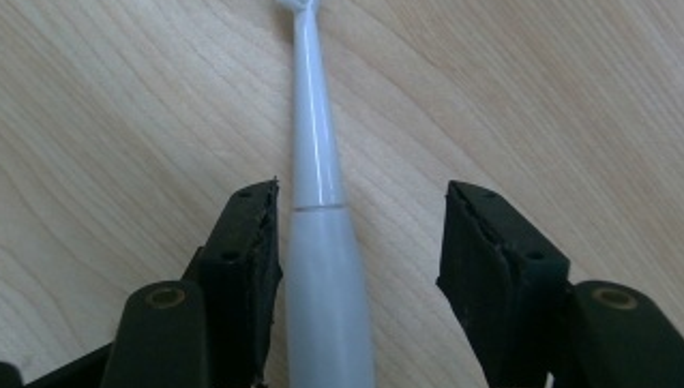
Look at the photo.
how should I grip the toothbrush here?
Close the jaws gently on the thick handle and keep off the thin neck and brush head.
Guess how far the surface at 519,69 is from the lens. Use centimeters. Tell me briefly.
Close to 15.9 centimetres.
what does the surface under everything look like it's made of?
Light wood or wood-look laminate
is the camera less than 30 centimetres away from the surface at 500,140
yes
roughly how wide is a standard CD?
A standard CD is about 12 cm across.
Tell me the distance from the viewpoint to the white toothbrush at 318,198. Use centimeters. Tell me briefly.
Close to 13.0 centimetres.
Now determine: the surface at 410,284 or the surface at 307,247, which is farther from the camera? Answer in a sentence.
The surface at 410,284 lies farther out.
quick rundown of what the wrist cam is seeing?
A pale electric toothbrush lies between two open black gripper jaws, with its narrow neck pointing away from the camera. It rests on a light surface with a wood grain, and no other loose objects are in view.
